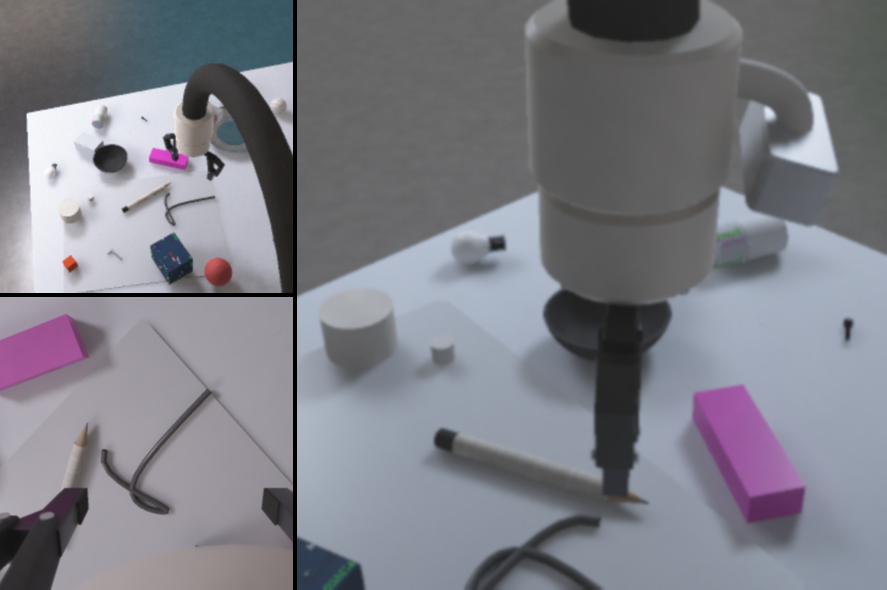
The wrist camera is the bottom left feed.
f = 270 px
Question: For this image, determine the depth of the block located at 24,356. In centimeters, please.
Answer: 21.3

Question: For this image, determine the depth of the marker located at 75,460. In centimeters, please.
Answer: 24.1

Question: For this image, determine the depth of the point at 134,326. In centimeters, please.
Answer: 22.2

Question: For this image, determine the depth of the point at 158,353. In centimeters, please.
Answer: 22.7

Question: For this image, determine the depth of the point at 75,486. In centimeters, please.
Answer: 26.2

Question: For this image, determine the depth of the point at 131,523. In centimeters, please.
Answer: 27.1

